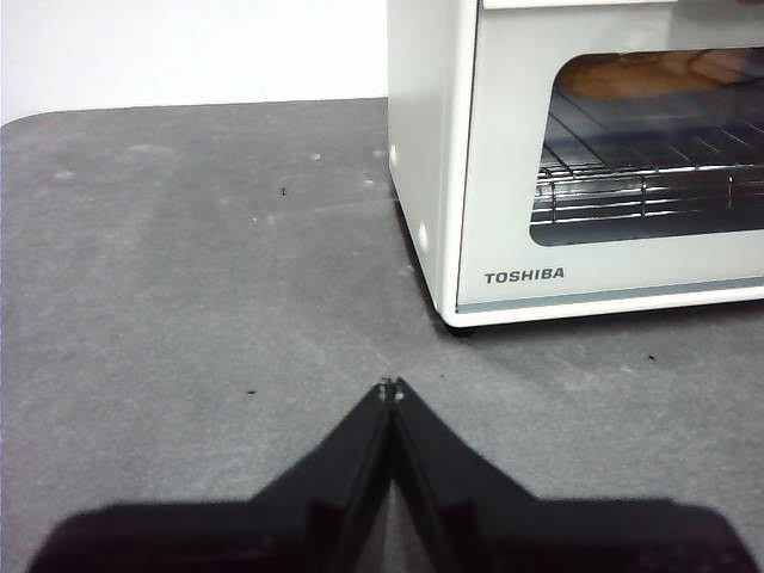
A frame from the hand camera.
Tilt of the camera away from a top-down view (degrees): 55°
